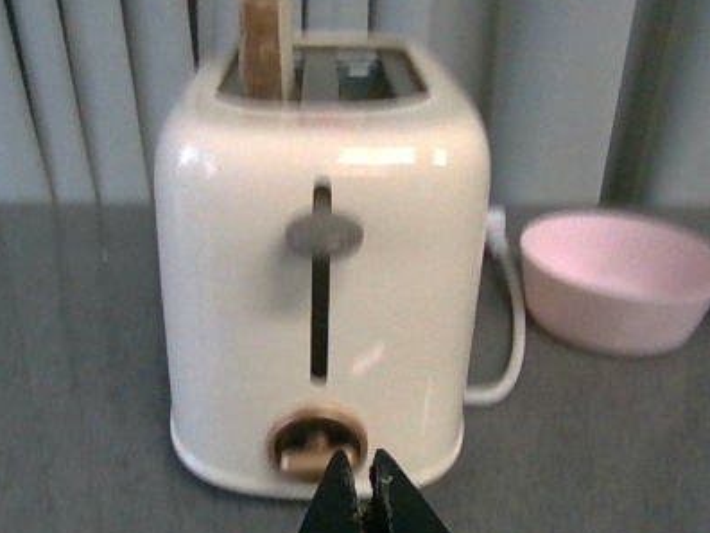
| less depth (the spot at pixel (452, 227) vs the toaster at (320, 255)) | the toaster at (320, 255) |
| camera range to the spot at pixel (147, 94) | 57.9 cm |
| camera range to the spot at pixel (336, 180) | 23.2 cm |
| distance from camera to the spot at pixel (69, 494) | 29.7 cm |
| nearer item, the spot at pixel (354, 273) vs the spot at pixel (74, 270) | the spot at pixel (354, 273) |
